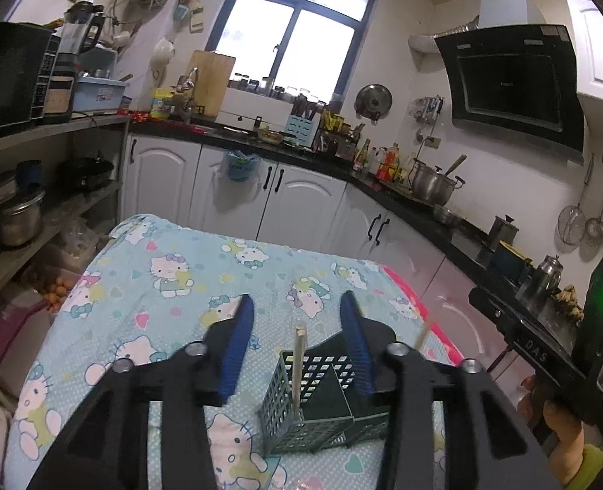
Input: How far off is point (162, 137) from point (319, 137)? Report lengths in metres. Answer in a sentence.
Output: distance from point (319, 137) to point (162, 137) is roughly 1.083 m
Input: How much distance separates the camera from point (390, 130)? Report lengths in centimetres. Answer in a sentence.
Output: The estimated depth of point (390, 130) from the camera is 180.8 cm.
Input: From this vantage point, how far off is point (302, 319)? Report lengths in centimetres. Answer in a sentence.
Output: Seen from the camera, point (302, 319) lies at a depth of 45.0 cm.
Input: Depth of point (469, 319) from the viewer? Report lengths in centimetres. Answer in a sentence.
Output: The z-distance from the camera to point (469, 319) is 57.0 cm.
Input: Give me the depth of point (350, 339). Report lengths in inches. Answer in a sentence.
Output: Relative to the camera, point (350, 339) sits at a depth of 3.8 in.
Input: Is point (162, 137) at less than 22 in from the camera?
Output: No
